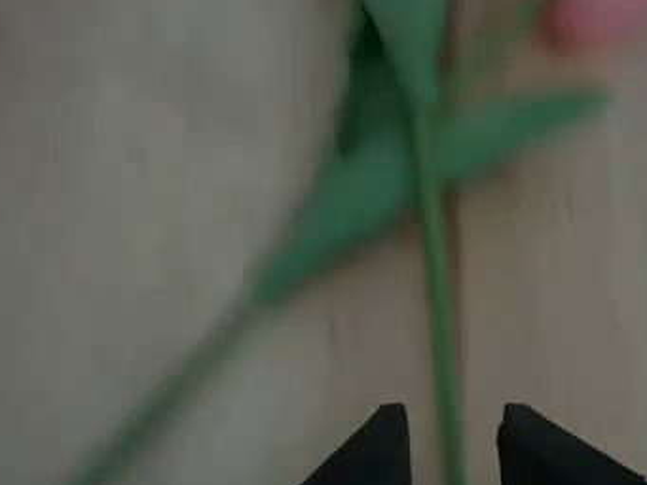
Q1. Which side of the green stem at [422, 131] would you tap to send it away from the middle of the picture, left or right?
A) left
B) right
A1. A) left

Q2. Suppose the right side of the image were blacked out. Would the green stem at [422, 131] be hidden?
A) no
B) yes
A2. B) yes

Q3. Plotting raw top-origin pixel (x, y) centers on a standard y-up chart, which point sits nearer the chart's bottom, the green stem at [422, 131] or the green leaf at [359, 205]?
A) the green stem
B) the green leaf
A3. A) the green stem

